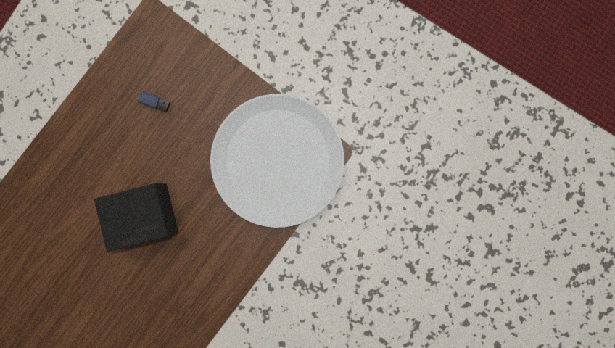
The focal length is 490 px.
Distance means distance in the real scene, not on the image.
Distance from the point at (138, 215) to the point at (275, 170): 16 centimetres
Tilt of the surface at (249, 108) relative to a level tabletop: 30 degrees
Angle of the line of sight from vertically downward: 2 degrees
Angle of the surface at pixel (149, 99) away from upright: 90 degrees
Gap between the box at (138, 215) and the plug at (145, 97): 8 centimetres
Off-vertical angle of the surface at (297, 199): 90 degrees
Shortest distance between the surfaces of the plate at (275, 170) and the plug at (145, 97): 6 centimetres
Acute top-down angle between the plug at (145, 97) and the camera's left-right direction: 21 degrees
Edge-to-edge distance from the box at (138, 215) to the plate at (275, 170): 6 centimetres
